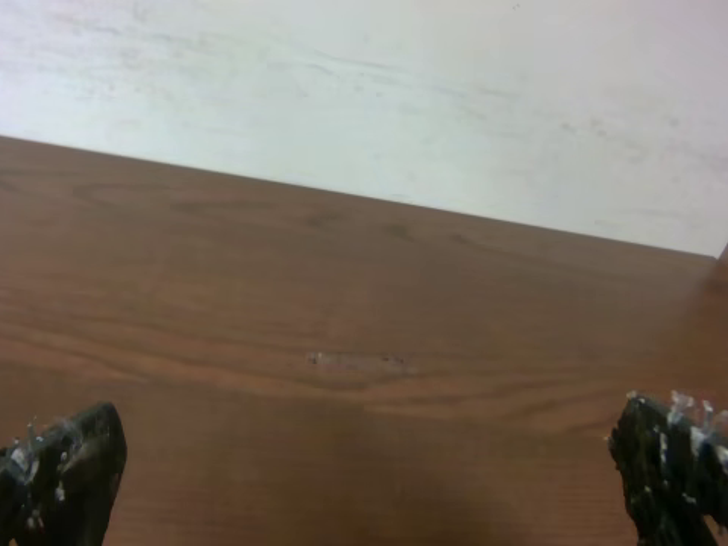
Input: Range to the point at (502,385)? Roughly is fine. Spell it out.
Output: thirty-seven centimetres
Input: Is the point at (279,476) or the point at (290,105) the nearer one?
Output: the point at (279,476)
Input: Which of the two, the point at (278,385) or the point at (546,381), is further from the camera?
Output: the point at (546,381)
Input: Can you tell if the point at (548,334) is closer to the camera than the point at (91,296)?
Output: no
